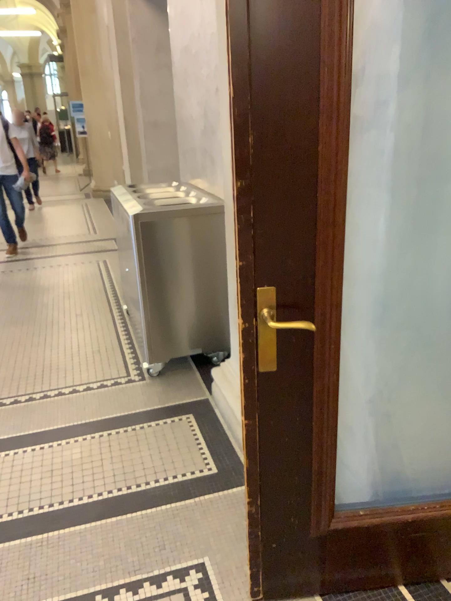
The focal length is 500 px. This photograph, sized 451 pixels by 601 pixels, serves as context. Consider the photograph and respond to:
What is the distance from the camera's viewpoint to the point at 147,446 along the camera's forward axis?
2.43 meters

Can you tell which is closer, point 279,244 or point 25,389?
point 279,244

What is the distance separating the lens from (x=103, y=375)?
10.1 ft

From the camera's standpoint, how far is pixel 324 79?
1.10 meters

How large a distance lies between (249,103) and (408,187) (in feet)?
1.92

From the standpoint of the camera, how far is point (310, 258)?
125 centimetres

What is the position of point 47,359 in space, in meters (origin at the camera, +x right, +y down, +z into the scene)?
(-1.19, 0.40, 3.34)

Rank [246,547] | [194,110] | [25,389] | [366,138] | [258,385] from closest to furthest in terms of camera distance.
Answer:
[258,385] → [366,138] → [246,547] → [25,389] → [194,110]

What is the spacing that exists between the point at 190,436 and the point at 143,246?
40.7 inches

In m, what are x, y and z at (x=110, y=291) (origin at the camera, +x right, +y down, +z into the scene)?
(-1.04, -0.07, 4.51)

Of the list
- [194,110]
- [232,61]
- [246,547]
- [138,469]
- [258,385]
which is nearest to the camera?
[232,61]

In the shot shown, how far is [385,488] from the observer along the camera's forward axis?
180 centimetres

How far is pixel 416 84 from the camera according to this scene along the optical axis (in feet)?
4.41

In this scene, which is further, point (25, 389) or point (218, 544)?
point (25, 389)

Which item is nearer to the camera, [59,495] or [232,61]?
[232,61]

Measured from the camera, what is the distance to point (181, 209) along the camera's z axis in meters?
2.75

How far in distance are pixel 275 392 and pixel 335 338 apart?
0.72 ft

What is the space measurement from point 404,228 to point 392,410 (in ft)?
2.06

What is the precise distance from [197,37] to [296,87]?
86.3 inches

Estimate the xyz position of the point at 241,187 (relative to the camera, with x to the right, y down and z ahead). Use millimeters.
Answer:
(36, -257, 1168)

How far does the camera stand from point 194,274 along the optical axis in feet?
9.55

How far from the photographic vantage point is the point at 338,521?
1524 mm

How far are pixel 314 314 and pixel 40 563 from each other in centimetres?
138
